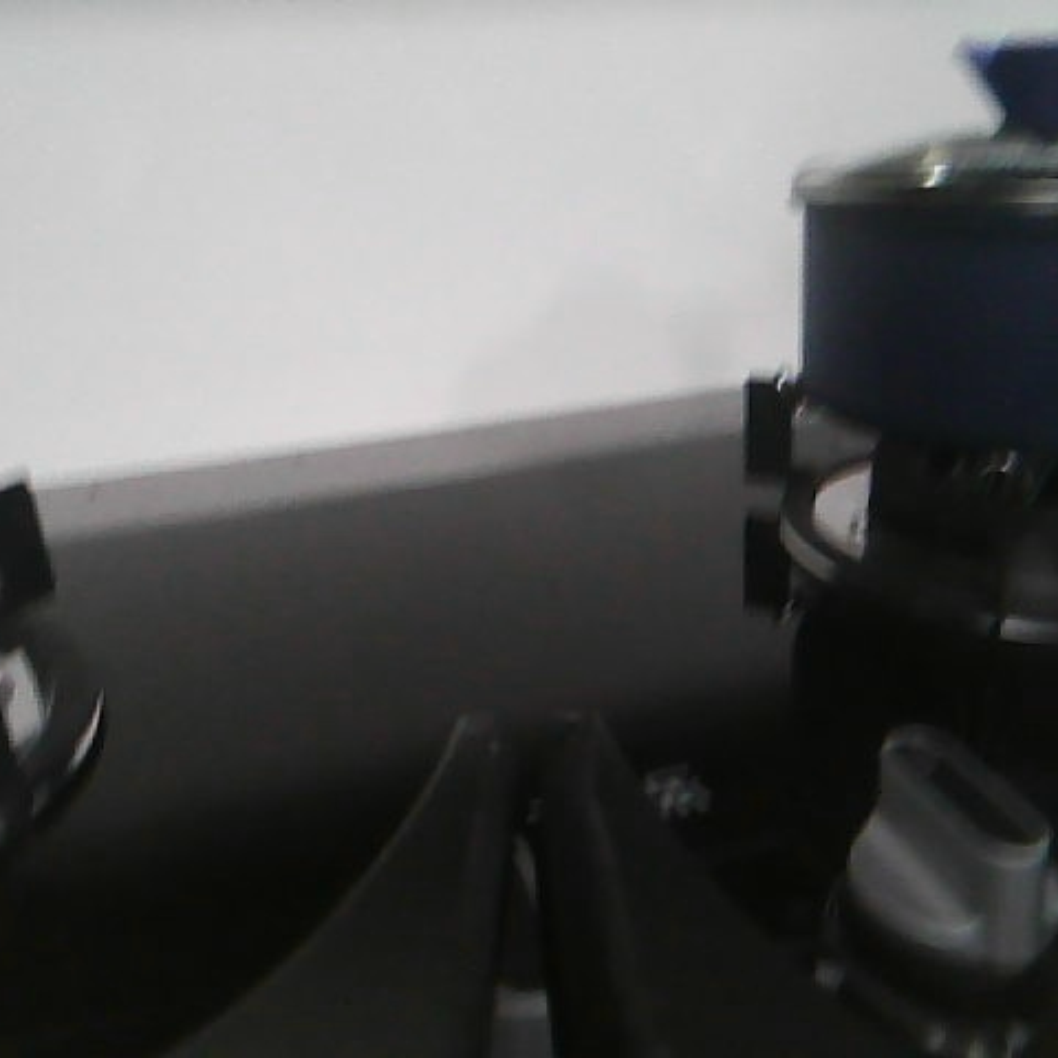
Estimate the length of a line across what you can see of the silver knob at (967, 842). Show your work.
True size: about 4.1 cm
Edges: (933, 959), (990, 769)
Size in the image = sqrt((990 - 933)^2 + (959 - 769)^2) = 198 px
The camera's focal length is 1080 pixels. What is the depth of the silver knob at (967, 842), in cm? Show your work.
Depth = focal length * true size / size in the image = 1080 * 4.1 / 198 = 22.4 cm
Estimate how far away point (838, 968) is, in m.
0.231
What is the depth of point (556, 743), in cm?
10.5
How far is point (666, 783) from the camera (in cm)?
30.2
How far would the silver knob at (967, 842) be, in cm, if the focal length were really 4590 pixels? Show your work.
Depth = focal length * true size / size in the image = 4590 * 4.1 / 198 = 95.0 cm
